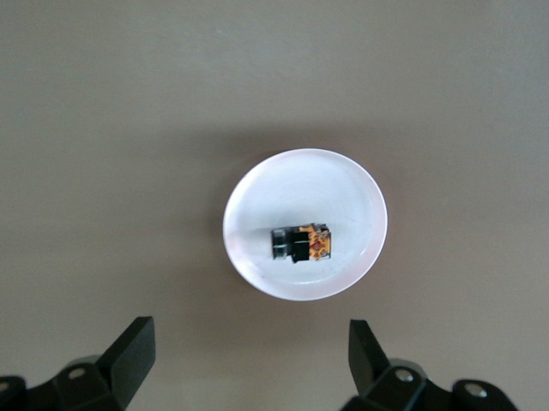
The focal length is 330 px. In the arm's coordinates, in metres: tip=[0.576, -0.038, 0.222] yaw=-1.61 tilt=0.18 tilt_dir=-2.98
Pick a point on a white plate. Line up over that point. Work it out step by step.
White plate: at (305, 186)
Going straight down, the gripper lands at: (257, 201)
Gap right in the picture ≈ 0.055 m
Gap up in the picture ≈ 0.017 m
Picture right, in the arm's axes = (cos(yaw), sin(yaw)) = (cos(-1.61), sin(-1.61)) = (-0.039, -0.999)
Picture up, in the arm's axes = (-sin(yaw), cos(yaw)) = (0.999, -0.039)
Move = gap right * picture right + gap up * picture up = 0.055 * (-0.039, -0.999) + 0.017 * (0.999, -0.039) = (0.015, -0.056) m
New position = tip + move = (0.576, -0.038) + (0.015, -0.056) = (0.591, -0.094) m
Length of the move = sqrt(0.015^2 + (-0.056)^2) = 0.058 m
Lined up before moving (within 0.02 m)? 0.058 >= 0.02, so no
